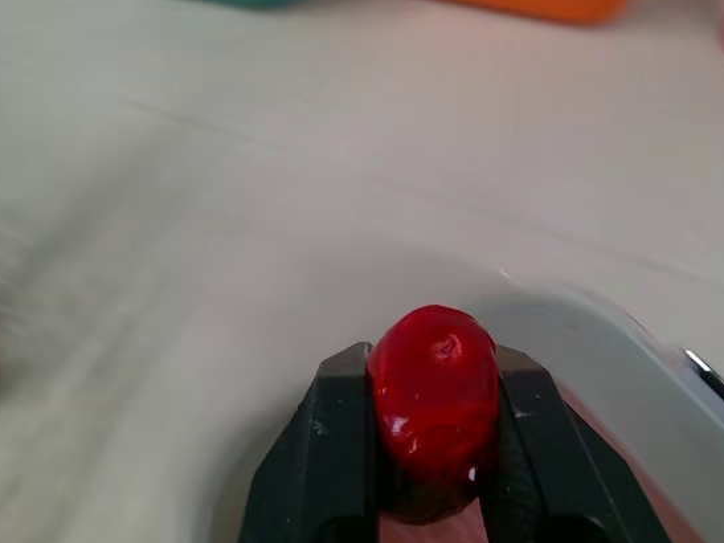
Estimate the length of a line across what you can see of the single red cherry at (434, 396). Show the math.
Real size ≈ 3.0 cm
Endpoints: (427, 306), (445, 516)
Size in pixels = √((445 - 427)² + (516 - 306)²) = 211 px
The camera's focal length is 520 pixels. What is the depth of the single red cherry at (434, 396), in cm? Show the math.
Distance from the camera = focal length × real size / size in pixels = 520 × 3.0 / 211 = 7.4 cm
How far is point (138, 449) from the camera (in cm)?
22.1
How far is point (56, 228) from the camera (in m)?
0.28
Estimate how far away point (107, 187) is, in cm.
30.5
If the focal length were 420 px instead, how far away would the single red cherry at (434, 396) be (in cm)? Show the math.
Distance from the camera = focal length × real size / size in pixels = 420 × 3.0 / 211 = 6.0 cm
